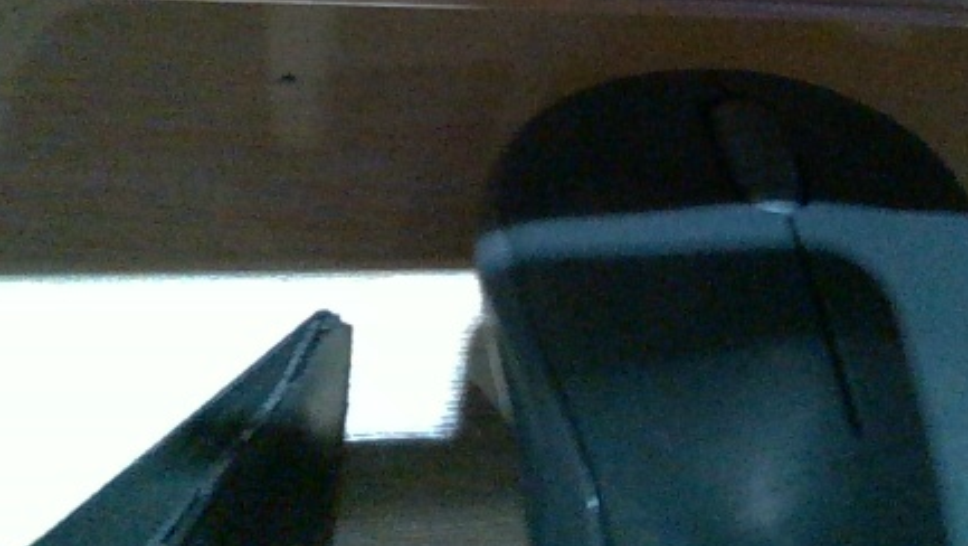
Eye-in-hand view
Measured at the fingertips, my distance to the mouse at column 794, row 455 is 2.6 centimetres.
